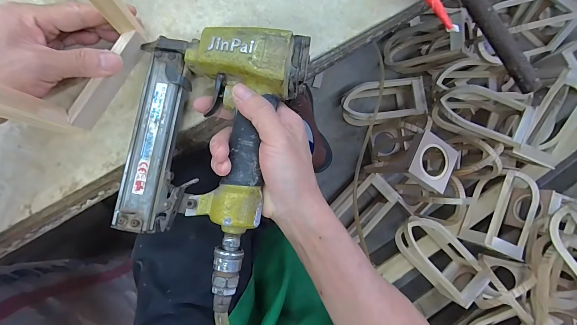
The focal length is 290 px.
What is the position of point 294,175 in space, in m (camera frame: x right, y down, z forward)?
(0.004, 0.010, 0.224)

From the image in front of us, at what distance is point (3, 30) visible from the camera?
199mm

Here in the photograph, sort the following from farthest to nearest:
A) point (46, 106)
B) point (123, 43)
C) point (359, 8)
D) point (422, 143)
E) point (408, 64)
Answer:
1. point (408, 64)
2. point (422, 143)
3. point (359, 8)
4. point (123, 43)
5. point (46, 106)

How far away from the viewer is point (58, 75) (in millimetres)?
221

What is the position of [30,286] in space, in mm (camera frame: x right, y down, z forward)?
(-490, 235, 547)

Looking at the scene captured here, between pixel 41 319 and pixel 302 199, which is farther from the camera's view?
pixel 41 319

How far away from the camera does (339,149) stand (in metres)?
1.039

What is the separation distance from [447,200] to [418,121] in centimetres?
27.3

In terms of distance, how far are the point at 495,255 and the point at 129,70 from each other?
109.8 centimetres

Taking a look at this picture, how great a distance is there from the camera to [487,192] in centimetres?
96.7

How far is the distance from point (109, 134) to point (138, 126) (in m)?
0.045

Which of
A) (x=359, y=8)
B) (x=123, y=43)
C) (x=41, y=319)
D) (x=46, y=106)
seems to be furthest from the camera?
(x=41, y=319)

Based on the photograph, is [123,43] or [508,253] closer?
[123,43]

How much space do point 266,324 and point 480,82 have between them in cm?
108.8

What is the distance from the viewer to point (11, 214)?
0.260 metres

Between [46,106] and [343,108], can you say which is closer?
[46,106]

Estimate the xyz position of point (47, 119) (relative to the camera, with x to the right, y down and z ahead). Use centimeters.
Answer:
(-18.2, -3.3, 21.7)

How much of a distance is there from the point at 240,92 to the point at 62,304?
0.604m

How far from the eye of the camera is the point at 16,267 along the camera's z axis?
0.592 metres

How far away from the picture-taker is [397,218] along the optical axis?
1009 millimetres

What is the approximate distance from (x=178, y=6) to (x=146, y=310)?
1.010 feet

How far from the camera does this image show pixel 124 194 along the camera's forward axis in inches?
9.72

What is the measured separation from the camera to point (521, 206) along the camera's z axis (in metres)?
0.892
